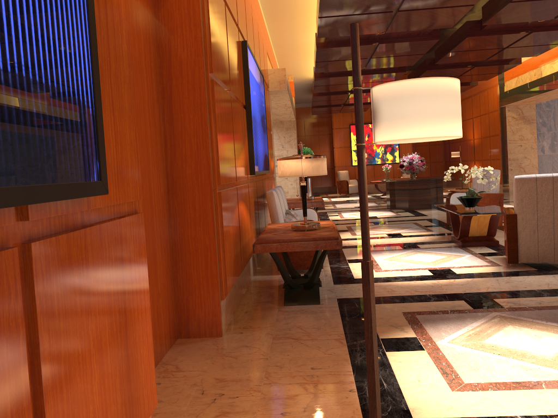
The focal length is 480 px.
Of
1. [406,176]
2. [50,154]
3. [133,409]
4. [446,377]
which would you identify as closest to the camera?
[50,154]

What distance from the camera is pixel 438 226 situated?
856cm

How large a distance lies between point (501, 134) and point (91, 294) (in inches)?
644

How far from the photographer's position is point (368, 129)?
20.1 m

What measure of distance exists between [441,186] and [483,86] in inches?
270

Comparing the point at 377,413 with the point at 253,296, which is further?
the point at 253,296

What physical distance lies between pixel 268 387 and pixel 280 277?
2632 millimetres

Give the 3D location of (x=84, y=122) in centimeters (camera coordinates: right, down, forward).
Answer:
(-52, -18, 128)

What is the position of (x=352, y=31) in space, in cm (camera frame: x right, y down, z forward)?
(25, -54, 166)

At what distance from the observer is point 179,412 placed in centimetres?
239

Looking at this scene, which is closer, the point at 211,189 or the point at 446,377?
the point at 446,377

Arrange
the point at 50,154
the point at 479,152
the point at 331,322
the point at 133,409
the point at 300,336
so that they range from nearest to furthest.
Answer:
1. the point at 50,154
2. the point at 133,409
3. the point at 300,336
4. the point at 331,322
5. the point at 479,152

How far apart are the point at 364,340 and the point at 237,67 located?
2.88 meters

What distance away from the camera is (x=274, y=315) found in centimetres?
389

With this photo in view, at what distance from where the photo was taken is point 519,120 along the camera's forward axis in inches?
598

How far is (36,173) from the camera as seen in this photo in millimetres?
1040

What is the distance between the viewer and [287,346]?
318 centimetres

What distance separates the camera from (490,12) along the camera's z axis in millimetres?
7370

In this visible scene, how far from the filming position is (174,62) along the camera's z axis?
339cm

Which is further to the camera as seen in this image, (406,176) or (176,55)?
(406,176)

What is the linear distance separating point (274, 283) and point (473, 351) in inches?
95.1

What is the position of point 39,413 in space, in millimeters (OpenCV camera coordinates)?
(-552, 516, 1113)

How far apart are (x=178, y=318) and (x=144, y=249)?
1800mm
